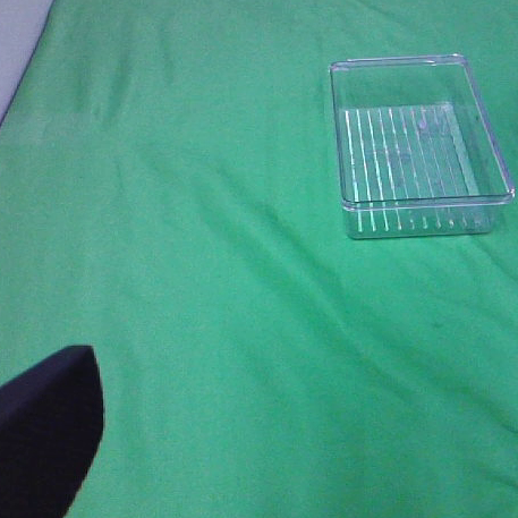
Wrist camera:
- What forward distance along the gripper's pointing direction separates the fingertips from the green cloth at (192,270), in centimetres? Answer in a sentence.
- Along the tool axis, the green cloth at (192,270) sits beyond the tool tip by 30.4 centimeters.
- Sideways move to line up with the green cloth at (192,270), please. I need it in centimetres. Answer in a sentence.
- The left/right displacement of the green cloth at (192,270) relative to the tool tip is 10.1 centimeters left.
